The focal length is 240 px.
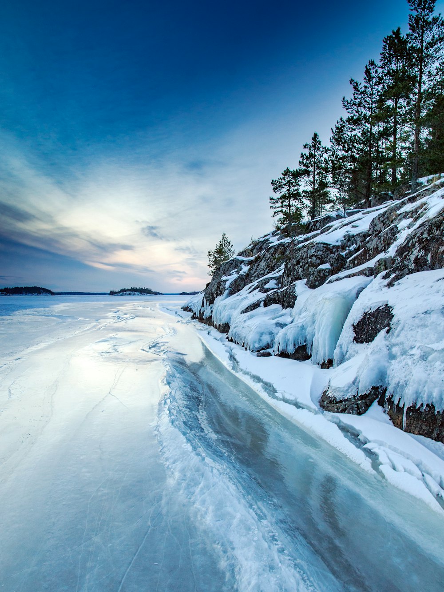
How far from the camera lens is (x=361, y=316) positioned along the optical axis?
659cm

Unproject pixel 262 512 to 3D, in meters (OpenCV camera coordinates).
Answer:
(0.49, 2.64, 2.95)

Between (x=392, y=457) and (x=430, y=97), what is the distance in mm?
19077

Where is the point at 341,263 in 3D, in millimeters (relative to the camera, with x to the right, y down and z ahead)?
(5511, -1519, 11195)

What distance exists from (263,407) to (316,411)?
50.7 inches

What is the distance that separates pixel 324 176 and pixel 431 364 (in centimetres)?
2513

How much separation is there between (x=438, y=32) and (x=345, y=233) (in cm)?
1373

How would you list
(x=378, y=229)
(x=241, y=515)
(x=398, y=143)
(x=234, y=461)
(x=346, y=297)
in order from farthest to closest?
(x=398, y=143) → (x=378, y=229) → (x=346, y=297) → (x=234, y=461) → (x=241, y=515)

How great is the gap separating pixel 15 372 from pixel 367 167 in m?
26.0

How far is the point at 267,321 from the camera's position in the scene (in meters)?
11.0

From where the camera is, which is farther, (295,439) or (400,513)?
(295,439)

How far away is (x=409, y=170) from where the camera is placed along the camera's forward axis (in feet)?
62.4

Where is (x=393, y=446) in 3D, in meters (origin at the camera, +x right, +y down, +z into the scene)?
(2.98, 2.61, 4.21)

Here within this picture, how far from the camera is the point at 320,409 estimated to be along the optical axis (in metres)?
5.84

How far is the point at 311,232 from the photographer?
18422mm

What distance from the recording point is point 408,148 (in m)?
16.0

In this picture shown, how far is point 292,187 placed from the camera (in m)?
25.8

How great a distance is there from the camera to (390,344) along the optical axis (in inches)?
202

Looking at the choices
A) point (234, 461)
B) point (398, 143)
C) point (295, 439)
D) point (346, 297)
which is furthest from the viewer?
point (398, 143)

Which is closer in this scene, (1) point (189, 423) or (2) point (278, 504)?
(2) point (278, 504)

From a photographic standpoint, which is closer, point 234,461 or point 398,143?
point 234,461

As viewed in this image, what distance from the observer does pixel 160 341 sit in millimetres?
13836

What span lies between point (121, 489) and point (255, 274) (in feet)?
57.1
